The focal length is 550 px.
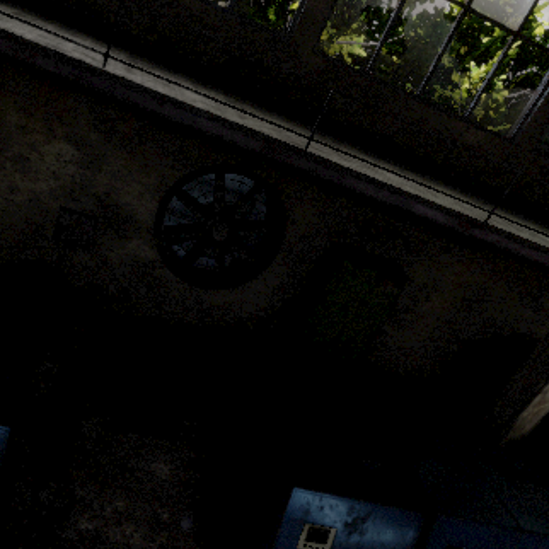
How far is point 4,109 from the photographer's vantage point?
25.3 ft

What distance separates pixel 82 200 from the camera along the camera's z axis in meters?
8.50

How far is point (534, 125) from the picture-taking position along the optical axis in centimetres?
964

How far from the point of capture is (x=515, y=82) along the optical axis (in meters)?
22.3

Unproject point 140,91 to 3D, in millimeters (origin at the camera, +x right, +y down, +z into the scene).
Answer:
(-1443, -1879, 5796)

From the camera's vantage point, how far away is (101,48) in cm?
687

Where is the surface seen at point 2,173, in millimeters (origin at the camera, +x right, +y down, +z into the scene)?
(-4184, -1523, 8048)

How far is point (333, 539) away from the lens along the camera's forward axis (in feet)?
16.2

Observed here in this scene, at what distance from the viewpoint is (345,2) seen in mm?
15203

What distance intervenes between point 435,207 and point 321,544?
4.17 m

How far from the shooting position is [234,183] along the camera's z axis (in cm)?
1389

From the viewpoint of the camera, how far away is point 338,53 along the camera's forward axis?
15326 mm

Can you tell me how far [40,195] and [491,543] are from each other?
758cm

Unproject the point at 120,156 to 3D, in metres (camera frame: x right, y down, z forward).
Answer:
(-2.42, -1.77, 8.35)
